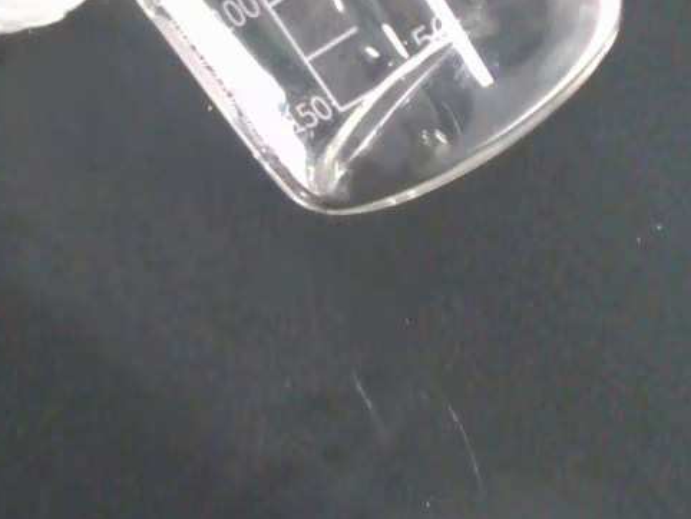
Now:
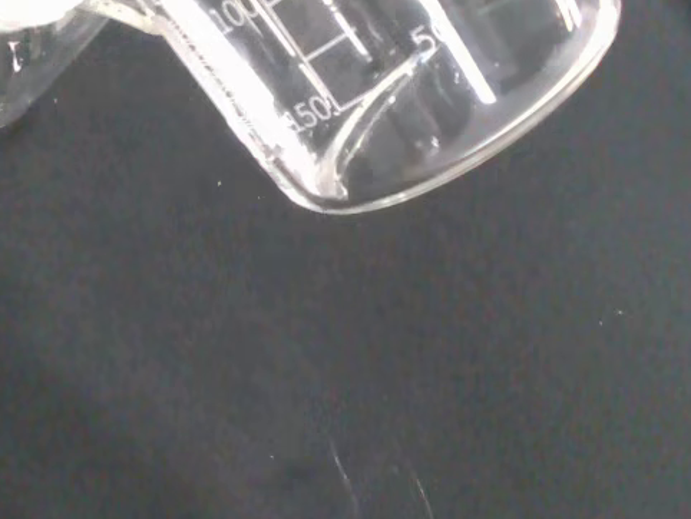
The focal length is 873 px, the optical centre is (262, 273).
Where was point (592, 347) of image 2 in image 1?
[631, 264]
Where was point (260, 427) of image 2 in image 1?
[271, 353]
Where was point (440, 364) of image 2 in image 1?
[463, 286]
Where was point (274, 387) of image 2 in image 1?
[283, 312]
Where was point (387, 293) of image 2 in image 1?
[398, 214]
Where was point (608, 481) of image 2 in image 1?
[663, 402]
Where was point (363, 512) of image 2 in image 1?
[391, 438]
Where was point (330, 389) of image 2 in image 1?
[344, 313]
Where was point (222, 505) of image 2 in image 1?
[237, 432]
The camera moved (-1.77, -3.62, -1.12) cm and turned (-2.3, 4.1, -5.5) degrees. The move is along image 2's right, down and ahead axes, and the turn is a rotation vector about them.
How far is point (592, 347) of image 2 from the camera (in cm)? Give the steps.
Match in image 1: (631, 264)
Lens distortion: small
Without the rotation = (631, 264) rotated by (2.3, -4.1, 5.5) degrees = (560, 261)
Parallax in y = 261 − 347 = -86 px
Pixels from centre = 261 − 273 = -12 px
Depth = (focal length × move down − pixels from centre × move ahead) / parallax = (873 × (-3.62) − (-12) × (-1.12)) / (-86) = (-3160.26 − 13.44) / (-86) = -3173.7 / (-86) = 36.9 cm
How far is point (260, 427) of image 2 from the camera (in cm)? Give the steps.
Match in image 1: (271, 353)
Lens distortion: small
Without the rotation = (271, 353) rotated by (2.3, -4.1, 5.5) degrees = (203, 315)
Parallax in y = 315 − 427 = -112 px
Pixels from centre = 315 − 273 = 42 px
Depth = (focal length × move down − pixels from centre × move ahead) / parallax = (873 × (-3.62) − 42 × (-1.12)) / (-112) = (-3160.26 − (-47.04)) / (-112) = -3113.22 / (-112) = 27.8 cm
